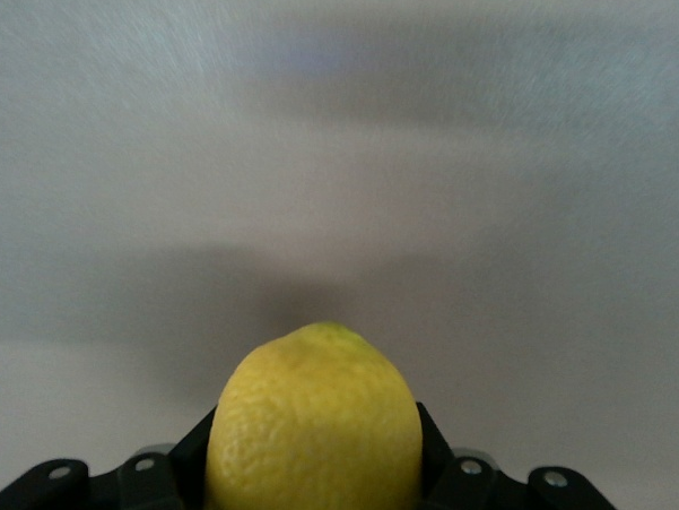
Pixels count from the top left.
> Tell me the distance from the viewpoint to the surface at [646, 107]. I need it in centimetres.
16.4 centimetres.
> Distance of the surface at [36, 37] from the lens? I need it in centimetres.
It's 15.2 centimetres away.
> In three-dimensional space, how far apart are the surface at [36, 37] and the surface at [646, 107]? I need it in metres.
Looks like 0.221 metres.
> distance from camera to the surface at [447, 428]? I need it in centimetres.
Roughly 22.6 centimetres from the viewpoint.
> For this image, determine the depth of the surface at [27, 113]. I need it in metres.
Roughly 0.161 metres.
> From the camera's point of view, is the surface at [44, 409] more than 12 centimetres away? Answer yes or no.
yes
